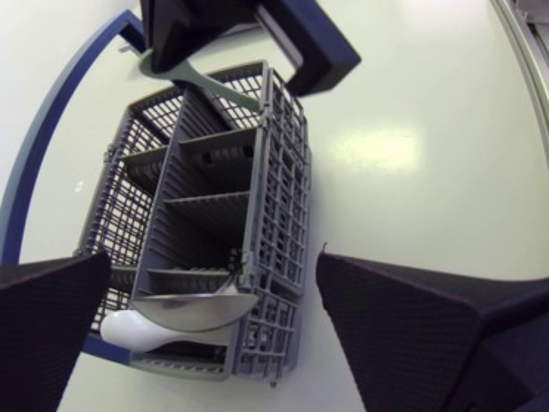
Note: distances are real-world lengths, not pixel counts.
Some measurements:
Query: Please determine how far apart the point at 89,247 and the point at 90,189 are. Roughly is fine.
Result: approximately 0.26 metres
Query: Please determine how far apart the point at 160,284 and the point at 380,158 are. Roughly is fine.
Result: approximately 0.22 metres
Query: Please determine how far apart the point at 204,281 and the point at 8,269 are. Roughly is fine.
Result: approximately 0.14 metres
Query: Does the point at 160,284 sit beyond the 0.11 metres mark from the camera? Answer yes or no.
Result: yes
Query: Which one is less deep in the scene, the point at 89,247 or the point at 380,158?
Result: the point at 89,247
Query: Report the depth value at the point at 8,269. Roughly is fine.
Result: approximately 0.06 metres
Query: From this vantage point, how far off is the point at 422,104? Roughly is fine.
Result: approximately 0.30 metres
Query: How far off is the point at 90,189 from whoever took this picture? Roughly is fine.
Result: approximately 0.45 metres
